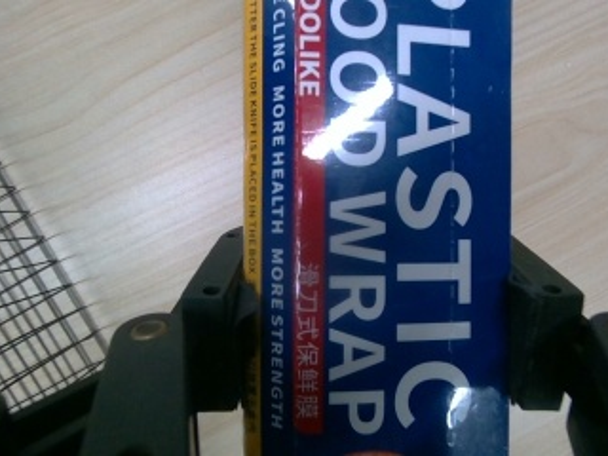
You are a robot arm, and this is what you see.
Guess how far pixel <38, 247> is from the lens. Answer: 203 mm.
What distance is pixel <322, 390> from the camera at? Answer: 74 mm.
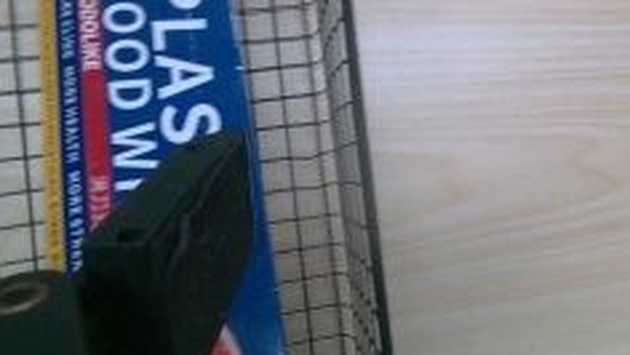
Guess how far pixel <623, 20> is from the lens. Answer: 266 mm.
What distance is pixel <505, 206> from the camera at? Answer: 262 mm.
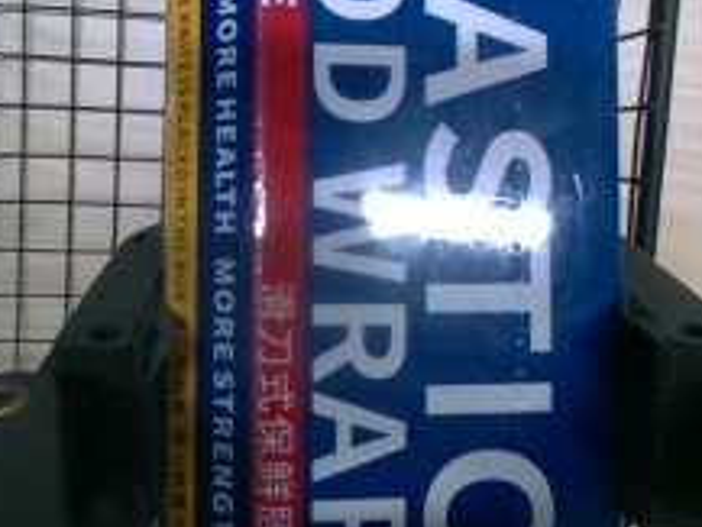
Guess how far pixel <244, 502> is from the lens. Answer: 75 mm.
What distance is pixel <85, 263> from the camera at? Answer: 192 mm.
